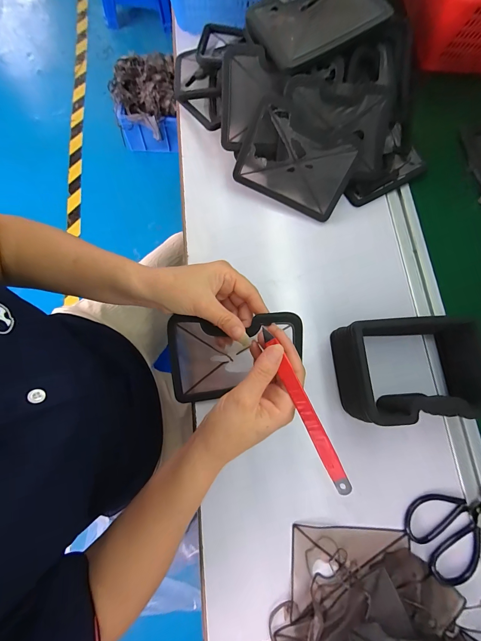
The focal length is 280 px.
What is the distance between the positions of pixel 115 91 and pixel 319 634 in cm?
174.3

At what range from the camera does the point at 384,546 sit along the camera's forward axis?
308 mm

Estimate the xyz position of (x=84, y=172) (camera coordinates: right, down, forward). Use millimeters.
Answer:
(-727, -691, 1321)

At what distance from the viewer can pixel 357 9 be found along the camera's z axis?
12.82 inches

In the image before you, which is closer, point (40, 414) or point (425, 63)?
point (40, 414)

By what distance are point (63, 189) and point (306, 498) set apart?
1.61m

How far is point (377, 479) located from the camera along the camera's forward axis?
328 mm

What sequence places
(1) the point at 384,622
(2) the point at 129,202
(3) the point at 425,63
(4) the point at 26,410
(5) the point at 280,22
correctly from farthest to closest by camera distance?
(2) the point at 129,202 → (3) the point at 425,63 → (5) the point at 280,22 → (1) the point at 384,622 → (4) the point at 26,410

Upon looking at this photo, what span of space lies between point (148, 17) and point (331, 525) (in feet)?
8.13

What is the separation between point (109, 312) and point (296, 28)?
48.3 centimetres

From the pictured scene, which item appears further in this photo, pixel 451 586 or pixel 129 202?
pixel 129 202

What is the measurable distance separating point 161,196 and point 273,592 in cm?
130.6

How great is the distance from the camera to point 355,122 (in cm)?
36.3

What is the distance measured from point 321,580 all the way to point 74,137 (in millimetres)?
1786

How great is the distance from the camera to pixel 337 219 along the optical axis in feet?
1.33

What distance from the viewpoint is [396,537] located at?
1.021 ft

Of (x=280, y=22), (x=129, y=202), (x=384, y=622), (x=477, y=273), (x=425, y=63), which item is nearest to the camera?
(x=384, y=622)

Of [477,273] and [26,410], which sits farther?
[477,273]

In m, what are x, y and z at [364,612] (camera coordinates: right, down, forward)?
(0.123, 0.291, 0.282)

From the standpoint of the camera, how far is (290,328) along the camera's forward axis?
0.28 meters

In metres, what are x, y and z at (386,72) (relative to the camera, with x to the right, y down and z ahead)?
(0.190, -0.323, 0.369)

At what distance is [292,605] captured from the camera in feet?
0.94

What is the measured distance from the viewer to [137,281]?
0.28m
